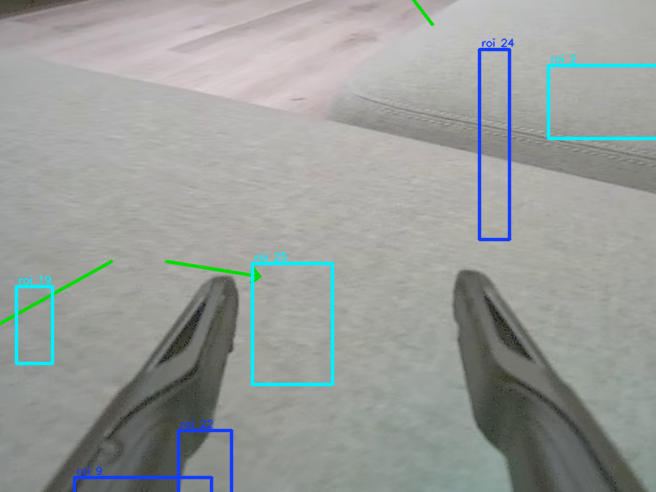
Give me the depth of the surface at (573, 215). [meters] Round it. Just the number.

0.22

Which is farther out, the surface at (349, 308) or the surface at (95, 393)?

surface at (349, 308)

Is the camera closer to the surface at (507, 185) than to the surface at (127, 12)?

yep

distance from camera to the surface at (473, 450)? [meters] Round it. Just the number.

0.12

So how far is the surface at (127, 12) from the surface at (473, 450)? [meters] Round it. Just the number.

2.36

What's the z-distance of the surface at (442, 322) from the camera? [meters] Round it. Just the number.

0.15

